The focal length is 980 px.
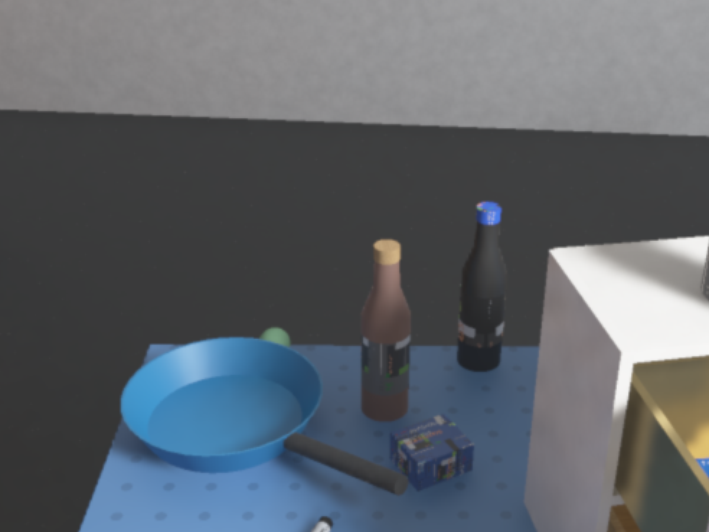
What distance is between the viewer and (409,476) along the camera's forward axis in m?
1.114

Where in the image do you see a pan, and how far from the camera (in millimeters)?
(235,410), 1236 millimeters

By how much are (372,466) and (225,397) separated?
28.9 centimetres

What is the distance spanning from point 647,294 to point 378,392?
43.0 centimetres

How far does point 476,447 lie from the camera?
117.1 cm

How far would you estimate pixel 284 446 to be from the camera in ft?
3.704

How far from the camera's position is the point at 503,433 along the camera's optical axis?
119.4 cm

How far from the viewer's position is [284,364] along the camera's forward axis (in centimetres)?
128.1

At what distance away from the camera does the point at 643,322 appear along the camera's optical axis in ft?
2.690

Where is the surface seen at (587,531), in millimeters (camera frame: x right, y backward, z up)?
(214, -893, -245)

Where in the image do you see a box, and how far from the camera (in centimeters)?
[431, 451], 110.4 centimeters

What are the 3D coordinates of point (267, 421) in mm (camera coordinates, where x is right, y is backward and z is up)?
(-106, -1214, -191)

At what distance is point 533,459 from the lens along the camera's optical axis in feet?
3.405

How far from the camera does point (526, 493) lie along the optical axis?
3.525 feet

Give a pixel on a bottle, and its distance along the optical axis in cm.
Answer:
(483, 296), 125.2 cm
